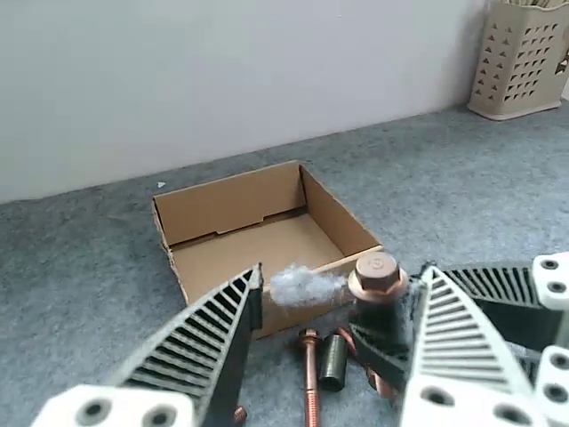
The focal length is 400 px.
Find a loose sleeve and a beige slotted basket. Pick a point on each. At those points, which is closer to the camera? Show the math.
Loose sleeve: pixel (333, 360), depth ≈ 27.7 cm
Beige slotted basket: pixel (524, 59), depth ≈ 56.1 cm
Compare the depths: 27.7 < 56.1
Closer to the camera: loose sleeve
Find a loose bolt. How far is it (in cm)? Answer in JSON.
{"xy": [309, 373], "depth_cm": 27.7}
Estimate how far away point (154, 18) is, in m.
0.416
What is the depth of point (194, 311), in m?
0.097
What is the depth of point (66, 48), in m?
0.401
